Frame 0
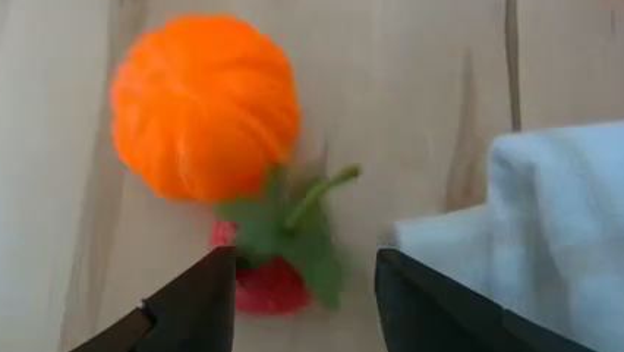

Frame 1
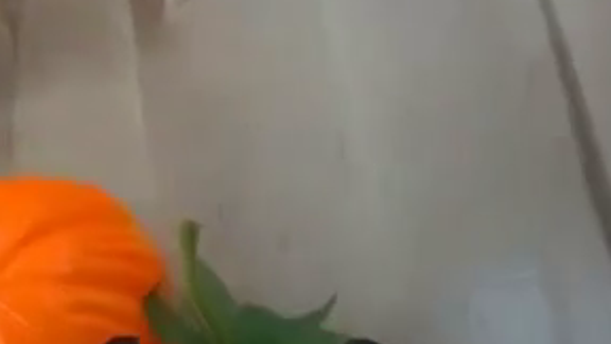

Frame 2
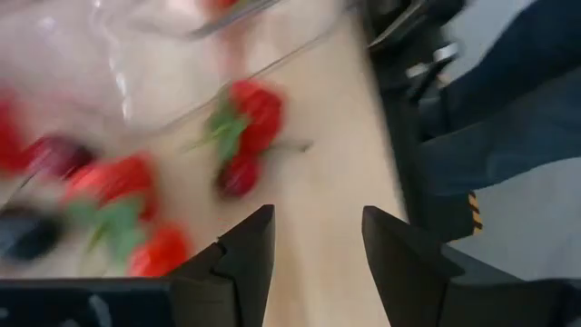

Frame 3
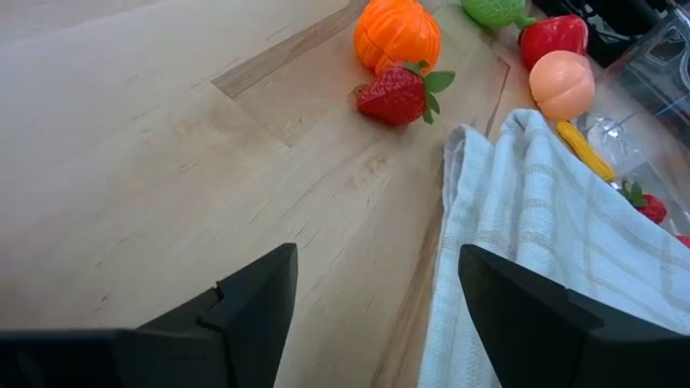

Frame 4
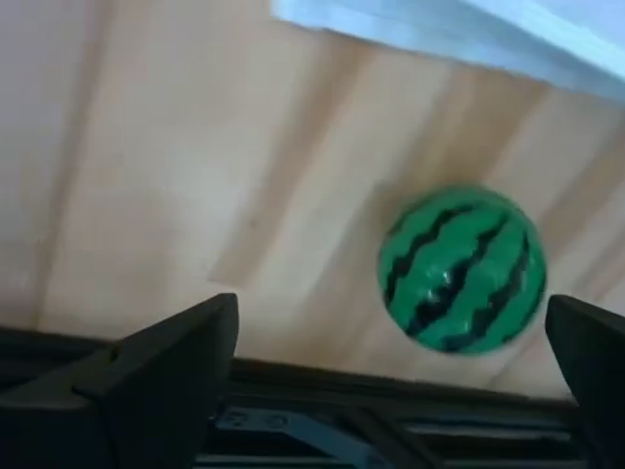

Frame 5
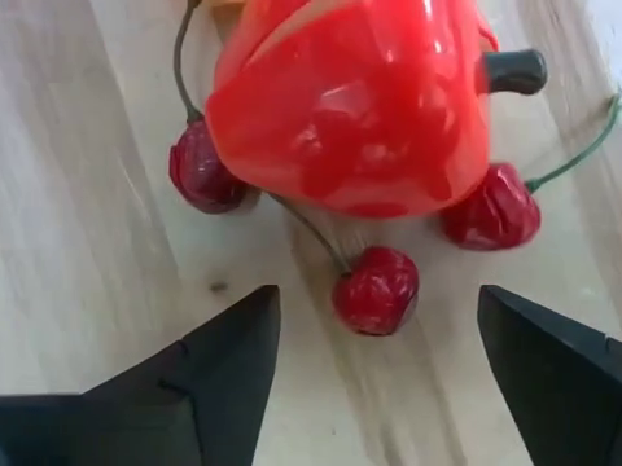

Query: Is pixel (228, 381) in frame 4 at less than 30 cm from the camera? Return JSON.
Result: {"estimate": true}
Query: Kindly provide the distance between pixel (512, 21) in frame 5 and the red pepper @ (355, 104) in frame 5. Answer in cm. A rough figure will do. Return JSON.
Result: {"estimate_cm": 8}
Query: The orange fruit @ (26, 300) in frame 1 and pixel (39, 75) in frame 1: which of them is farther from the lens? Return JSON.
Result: {"estimate": "pixel (39, 75) in frame 1"}
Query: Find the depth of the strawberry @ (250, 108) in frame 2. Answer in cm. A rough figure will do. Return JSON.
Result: {"estimate_cm": 12}
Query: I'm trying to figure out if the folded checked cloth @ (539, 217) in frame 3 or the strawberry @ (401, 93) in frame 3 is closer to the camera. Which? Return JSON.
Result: {"estimate": "folded checked cloth"}
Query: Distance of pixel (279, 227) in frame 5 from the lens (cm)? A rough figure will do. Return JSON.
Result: {"estimate_cm": 12}
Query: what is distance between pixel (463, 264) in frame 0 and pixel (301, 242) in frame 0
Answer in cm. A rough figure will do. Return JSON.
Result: {"estimate_cm": 4}
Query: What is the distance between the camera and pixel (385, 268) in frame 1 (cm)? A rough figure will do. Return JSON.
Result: {"estimate_cm": 14}
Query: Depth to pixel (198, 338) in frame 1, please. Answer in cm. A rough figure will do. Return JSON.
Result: {"estimate_cm": 13}
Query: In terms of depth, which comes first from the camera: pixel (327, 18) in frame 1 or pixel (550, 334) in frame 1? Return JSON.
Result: {"estimate": "pixel (550, 334) in frame 1"}
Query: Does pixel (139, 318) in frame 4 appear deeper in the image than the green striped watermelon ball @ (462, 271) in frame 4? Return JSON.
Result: {"estimate": true}
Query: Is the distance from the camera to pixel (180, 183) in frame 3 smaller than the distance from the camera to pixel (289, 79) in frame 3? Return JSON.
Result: {"estimate": true}
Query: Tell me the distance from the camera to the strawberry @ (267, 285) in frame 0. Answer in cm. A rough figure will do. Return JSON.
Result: {"estimate_cm": 12}
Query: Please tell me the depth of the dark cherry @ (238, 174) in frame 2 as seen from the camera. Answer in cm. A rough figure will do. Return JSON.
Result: {"estimate_cm": 13}
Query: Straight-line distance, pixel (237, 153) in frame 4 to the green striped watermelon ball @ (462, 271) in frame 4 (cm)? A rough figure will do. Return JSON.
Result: {"estimate_cm": 9}
